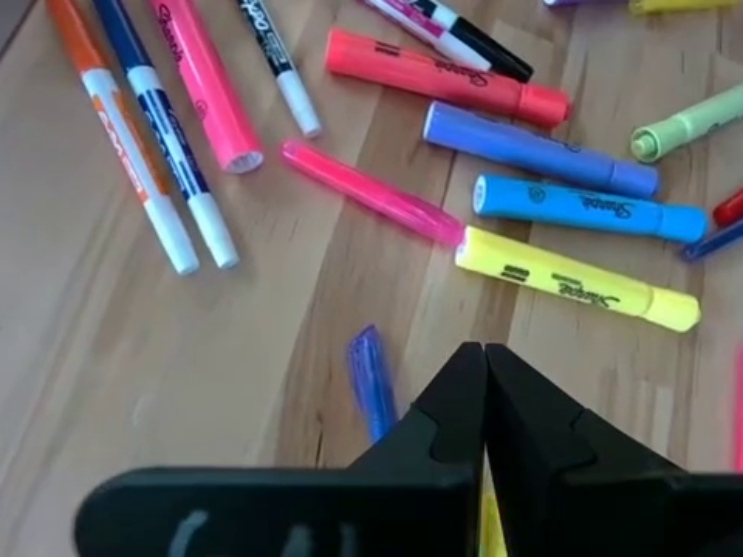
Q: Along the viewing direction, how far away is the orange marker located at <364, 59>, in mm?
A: 226 mm
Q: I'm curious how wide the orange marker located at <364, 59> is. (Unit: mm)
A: 18 mm
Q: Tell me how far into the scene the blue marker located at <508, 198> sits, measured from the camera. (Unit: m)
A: 0.227 m
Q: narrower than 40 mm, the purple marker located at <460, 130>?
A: Yes
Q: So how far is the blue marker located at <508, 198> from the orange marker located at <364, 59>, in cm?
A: 9.1 cm
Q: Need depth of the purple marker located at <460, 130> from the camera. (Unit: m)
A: 0.230 m
